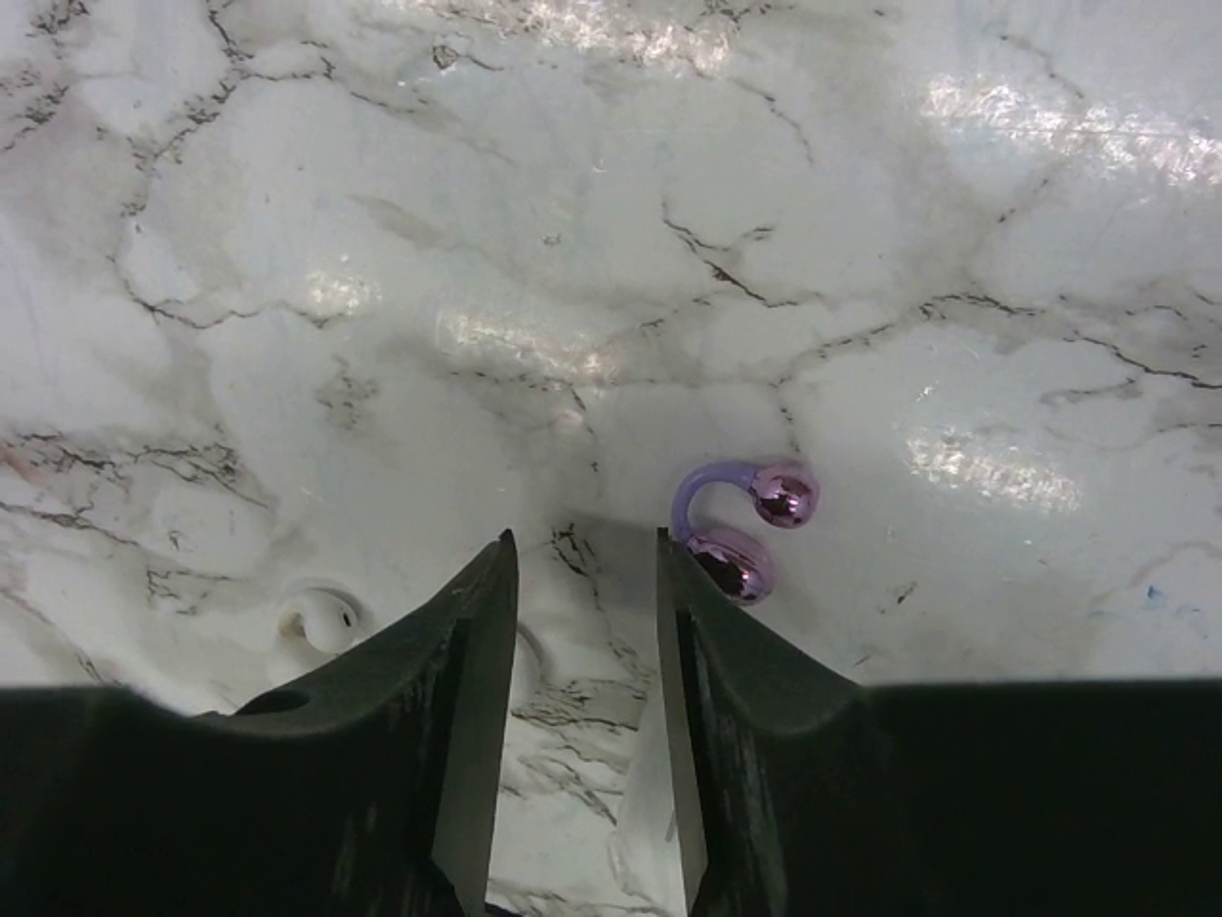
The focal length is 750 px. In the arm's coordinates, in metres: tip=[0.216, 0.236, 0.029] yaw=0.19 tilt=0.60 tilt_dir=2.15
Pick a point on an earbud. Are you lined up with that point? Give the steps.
Earbud: pixel (783, 488)
Where the gripper would land if lowered vertically: (606, 529)
Offset right in the picture ≈ 0.037 m
Offset up in the picture ≈ 0.012 m
Picture right, in the arm's axes = (cos(yaw), sin(yaw)) = (cos(0.19), sin(0.19)) = (0.982, 0.189)
Picture up, in the arm's axes = (-sin(yaw), cos(yaw)) = (-0.189, 0.982)
Move = offset right × picture right + offset up × picture up = 0.037 × (0.982, 0.189) + 0.012 × (-0.189, 0.982) = (0.034, 0.019) m
New position = tip + move = (0.216, 0.236) + (0.034, 0.019) = (0.250, 0.255) m
Distance to move = √(0.034² + 0.019²) = 0.039 m
Lined up (within 0.02 m)? 0.039 ≥ 0.02, so no
